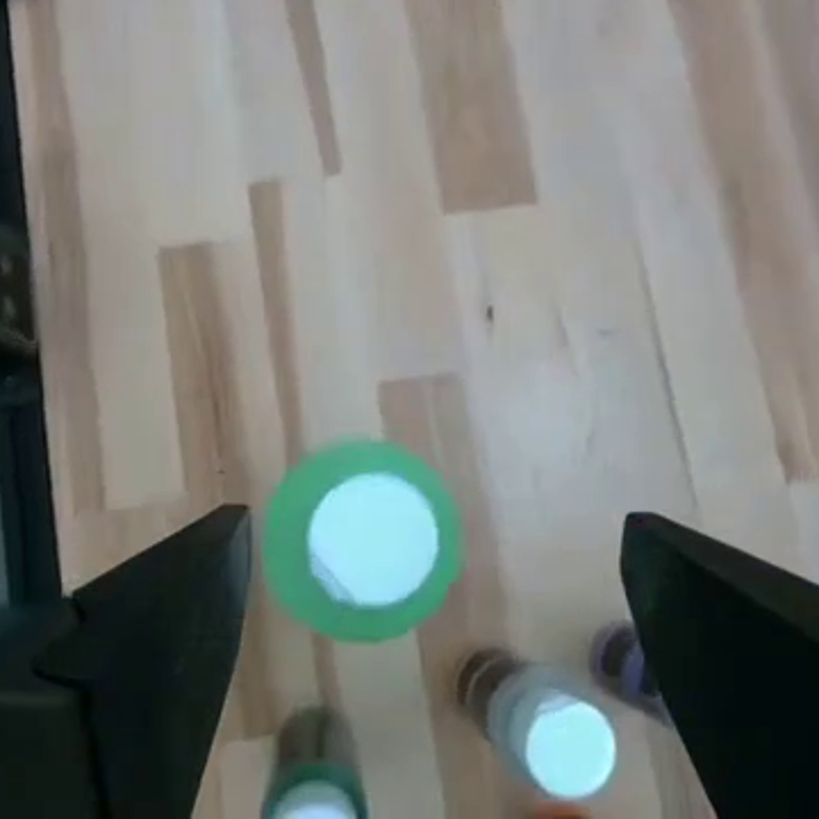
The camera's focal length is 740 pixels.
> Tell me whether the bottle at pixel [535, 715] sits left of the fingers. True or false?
false
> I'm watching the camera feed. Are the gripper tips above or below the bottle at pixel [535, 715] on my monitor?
above
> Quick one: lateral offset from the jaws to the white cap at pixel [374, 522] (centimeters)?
left: 1.0 cm
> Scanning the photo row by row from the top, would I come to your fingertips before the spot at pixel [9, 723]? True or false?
true
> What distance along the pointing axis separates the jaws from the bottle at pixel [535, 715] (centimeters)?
about 7.4 cm
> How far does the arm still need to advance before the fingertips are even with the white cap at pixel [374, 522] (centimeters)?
about 3.9 cm
